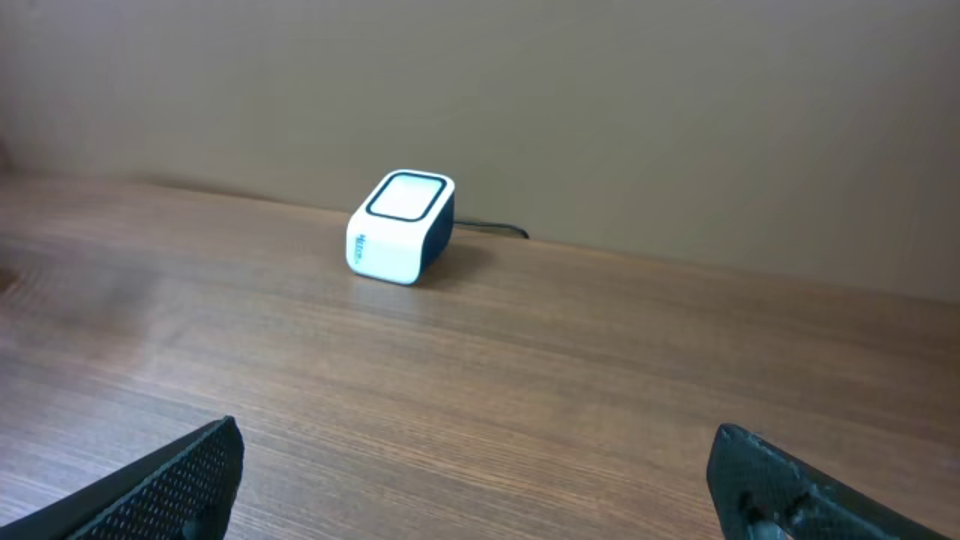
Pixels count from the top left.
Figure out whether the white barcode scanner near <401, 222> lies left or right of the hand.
left

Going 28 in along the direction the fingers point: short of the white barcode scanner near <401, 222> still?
Nope.

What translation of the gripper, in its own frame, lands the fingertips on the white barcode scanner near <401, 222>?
3.1 in to the left; 3.7 in down; 15.9 in forward.

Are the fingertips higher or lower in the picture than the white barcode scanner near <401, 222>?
Lower.

